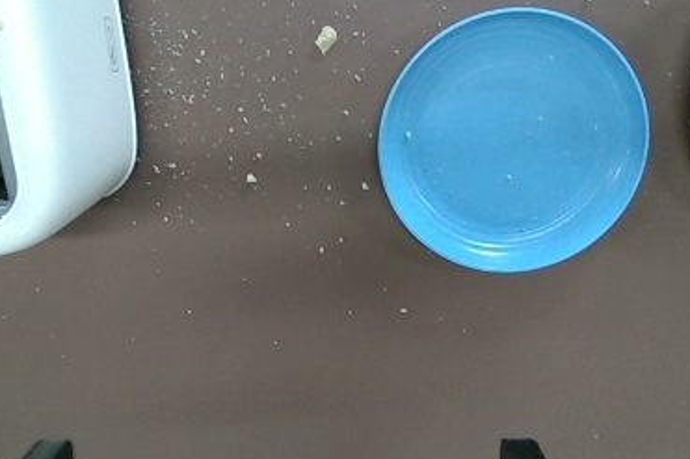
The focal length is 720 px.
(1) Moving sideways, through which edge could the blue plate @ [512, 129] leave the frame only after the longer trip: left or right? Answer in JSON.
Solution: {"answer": "left"}
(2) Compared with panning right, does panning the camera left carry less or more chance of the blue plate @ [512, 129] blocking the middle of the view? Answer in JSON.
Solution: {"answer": "less"}
